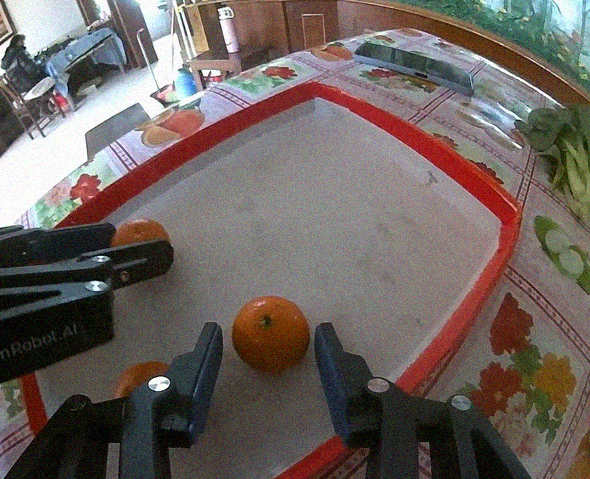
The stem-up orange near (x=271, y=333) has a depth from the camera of 10.8 centimeters.
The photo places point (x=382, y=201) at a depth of 17.9 centimeters.
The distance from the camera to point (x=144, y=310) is 14.2 centimeters.
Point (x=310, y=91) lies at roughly 23.0 centimeters from the camera.
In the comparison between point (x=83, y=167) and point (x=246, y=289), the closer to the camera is point (x=246, y=289).
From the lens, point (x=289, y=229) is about 16.9 centimeters away.
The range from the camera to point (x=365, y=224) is 16.9 centimeters.
